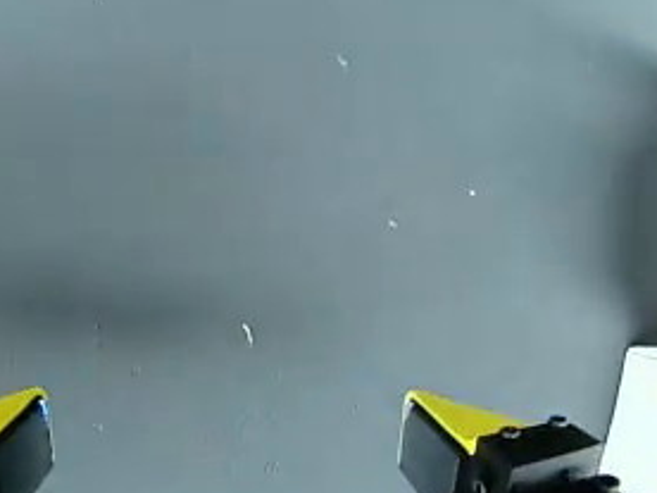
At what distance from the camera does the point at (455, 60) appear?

213 millimetres

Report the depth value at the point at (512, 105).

222 millimetres

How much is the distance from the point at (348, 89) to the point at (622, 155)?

165 millimetres

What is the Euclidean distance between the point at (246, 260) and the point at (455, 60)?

129 millimetres

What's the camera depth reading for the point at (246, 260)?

192 millimetres

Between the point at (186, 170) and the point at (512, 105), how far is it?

153 millimetres

